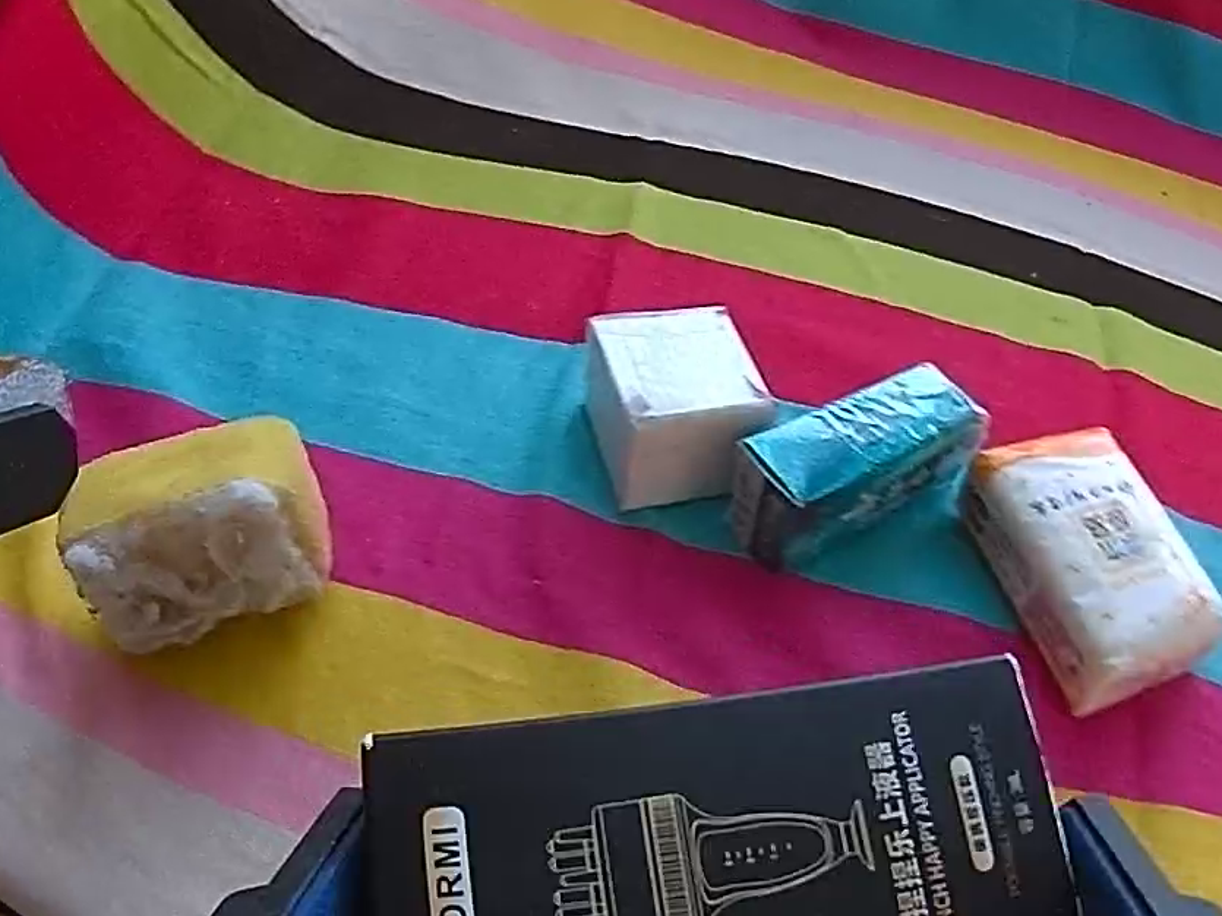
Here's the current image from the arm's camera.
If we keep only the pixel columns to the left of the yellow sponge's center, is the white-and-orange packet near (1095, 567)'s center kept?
no

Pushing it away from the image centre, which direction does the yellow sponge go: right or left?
left

